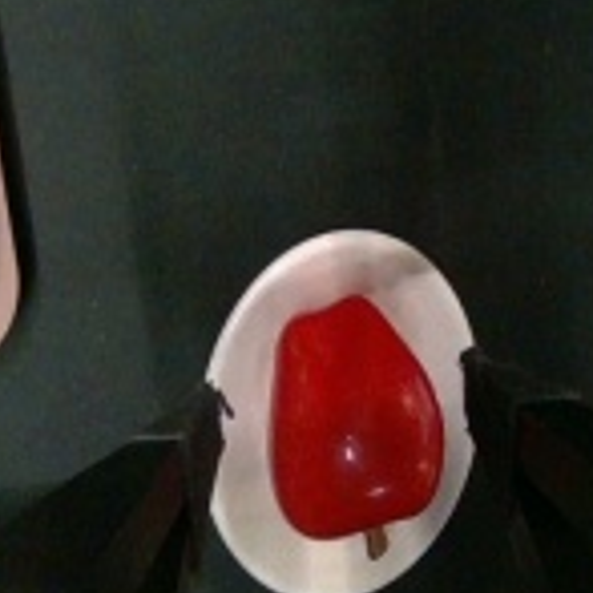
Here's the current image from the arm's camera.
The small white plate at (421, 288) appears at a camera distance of 20.9 centimeters.
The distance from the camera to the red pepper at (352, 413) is 17.2 centimeters.
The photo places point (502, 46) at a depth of 21.2 centimeters.
